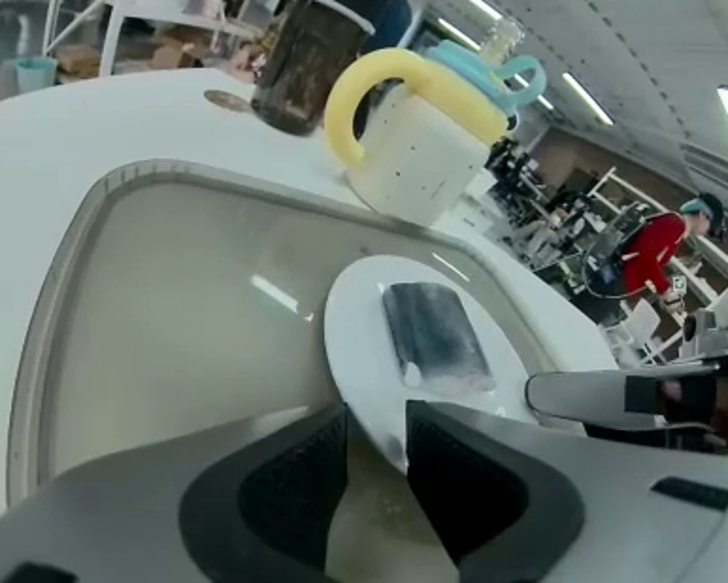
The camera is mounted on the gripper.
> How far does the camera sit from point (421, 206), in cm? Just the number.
25.5
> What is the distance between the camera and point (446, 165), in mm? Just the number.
225
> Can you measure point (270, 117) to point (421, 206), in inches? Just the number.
7.5
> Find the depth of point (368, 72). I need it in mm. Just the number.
175
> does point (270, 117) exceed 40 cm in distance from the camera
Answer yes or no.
no
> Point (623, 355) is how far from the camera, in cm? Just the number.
214.9
